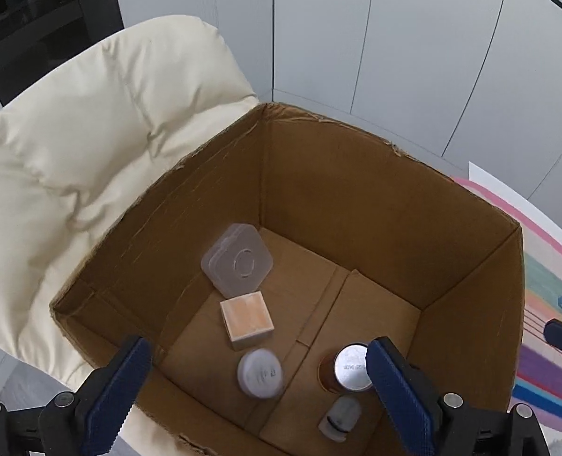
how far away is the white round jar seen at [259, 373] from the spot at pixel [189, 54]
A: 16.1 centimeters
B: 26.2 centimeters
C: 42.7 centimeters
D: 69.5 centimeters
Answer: C
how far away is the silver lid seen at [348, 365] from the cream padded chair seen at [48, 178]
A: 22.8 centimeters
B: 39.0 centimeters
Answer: B
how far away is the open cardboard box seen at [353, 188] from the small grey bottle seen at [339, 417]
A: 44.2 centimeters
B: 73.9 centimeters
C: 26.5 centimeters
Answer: C
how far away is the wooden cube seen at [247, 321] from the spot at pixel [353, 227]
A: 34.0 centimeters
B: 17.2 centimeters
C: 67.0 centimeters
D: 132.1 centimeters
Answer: B
